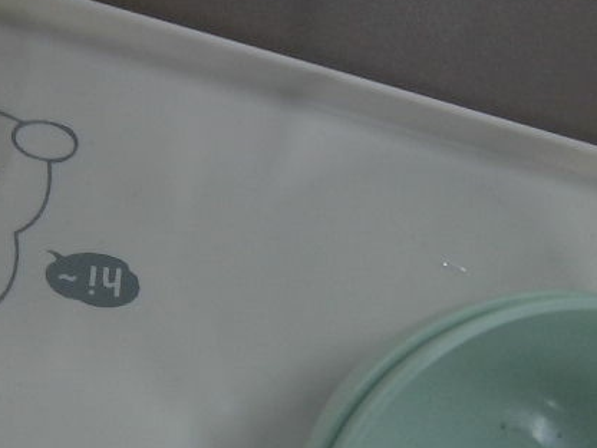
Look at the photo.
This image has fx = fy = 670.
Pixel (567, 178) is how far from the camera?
23 centimeters
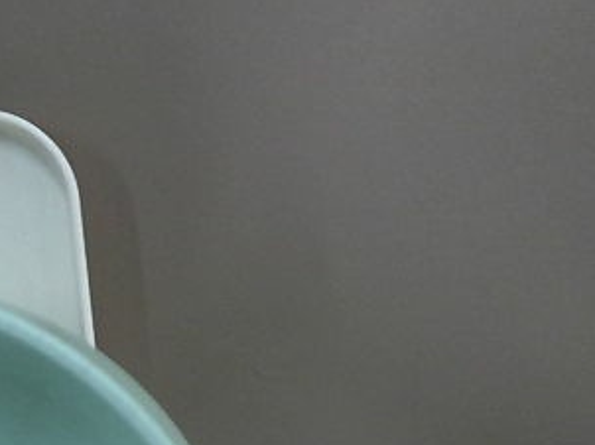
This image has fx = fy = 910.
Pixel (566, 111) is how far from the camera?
31 centimeters
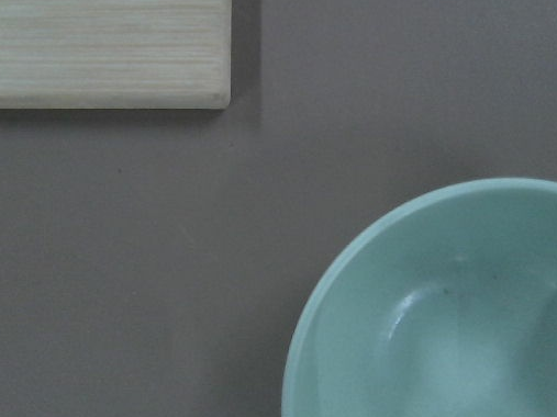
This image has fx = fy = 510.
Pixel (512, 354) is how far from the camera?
20 centimeters
